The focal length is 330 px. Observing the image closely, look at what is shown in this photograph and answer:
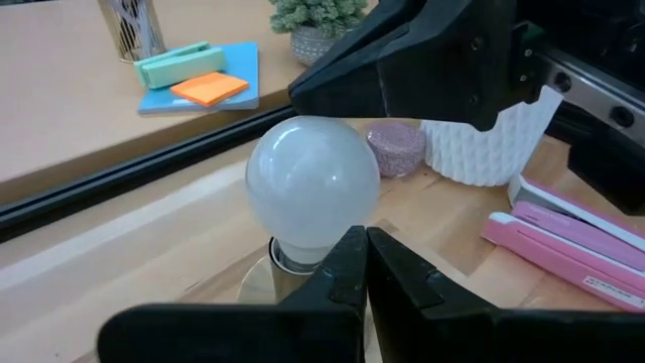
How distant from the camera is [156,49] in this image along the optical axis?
1.832 ft

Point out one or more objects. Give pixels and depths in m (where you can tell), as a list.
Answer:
- white ribbed cup [494, 139]: 0.299 m
- tan holder [264, 284]

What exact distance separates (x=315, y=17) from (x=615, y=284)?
0.449 m

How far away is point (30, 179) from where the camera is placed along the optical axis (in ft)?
1.071

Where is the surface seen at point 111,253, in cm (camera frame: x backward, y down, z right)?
(-26.7, 5.7, -17.7)

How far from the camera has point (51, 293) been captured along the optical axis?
239 mm

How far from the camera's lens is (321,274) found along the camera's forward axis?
0.070m

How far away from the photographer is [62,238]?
0.907 ft

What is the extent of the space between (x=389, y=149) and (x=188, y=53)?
1.156 ft

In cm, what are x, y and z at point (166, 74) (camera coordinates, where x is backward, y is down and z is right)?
(-44.7, -15.2, -21.9)

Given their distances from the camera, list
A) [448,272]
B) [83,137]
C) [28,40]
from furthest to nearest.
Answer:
1. [28,40]
2. [83,137]
3. [448,272]

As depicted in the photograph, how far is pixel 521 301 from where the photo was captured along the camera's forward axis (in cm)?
24.8

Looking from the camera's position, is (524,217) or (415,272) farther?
(524,217)

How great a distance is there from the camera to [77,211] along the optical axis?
29.8cm

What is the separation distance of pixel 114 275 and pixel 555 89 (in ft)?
0.980

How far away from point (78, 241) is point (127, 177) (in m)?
0.071

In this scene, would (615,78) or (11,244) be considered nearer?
(615,78)

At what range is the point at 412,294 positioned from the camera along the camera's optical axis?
0.062 metres
